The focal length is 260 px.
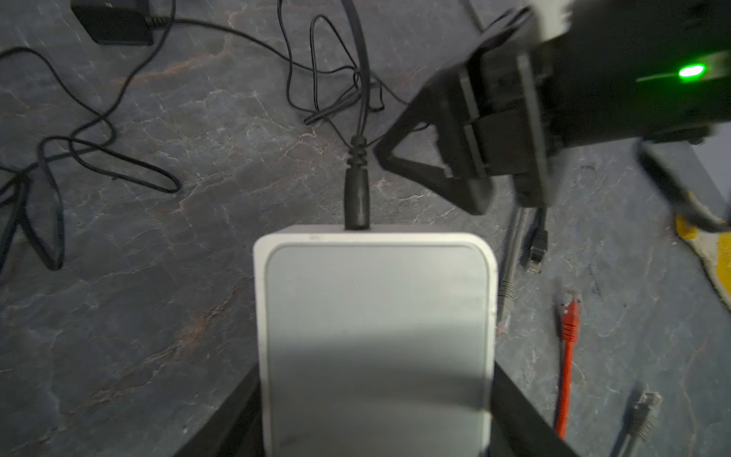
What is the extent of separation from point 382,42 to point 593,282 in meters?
0.31

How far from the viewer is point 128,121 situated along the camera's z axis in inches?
6.80

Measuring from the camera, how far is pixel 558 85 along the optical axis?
0.10 meters

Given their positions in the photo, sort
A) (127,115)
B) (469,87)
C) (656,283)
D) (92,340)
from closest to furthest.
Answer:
1. (469,87)
2. (92,340)
3. (127,115)
4. (656,283)

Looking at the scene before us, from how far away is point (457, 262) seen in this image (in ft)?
0.23

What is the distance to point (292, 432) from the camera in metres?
0.07

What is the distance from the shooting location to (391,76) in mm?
255

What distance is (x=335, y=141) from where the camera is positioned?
216mm

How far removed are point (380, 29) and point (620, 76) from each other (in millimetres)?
243

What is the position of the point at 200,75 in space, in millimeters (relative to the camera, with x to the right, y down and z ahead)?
(-130, -107, 197)

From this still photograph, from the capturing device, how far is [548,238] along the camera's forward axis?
0.24 m

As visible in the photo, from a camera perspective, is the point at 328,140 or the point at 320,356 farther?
the point at 328,140

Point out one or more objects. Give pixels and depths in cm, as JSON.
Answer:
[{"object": "white switch", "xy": [376, 336], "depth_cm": 7.2}, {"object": "grey floor", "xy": [138, 277], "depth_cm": 15.0}, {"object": "black plug", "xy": [357, 198], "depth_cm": 8.1}]

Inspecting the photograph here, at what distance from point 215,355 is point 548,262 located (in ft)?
0.92

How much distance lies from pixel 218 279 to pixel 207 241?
24 millimetres

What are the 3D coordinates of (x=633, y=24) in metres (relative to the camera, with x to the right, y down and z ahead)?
(0.086, -0.061, 0.084)

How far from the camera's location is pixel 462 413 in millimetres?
74

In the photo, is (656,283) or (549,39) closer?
(549,39)
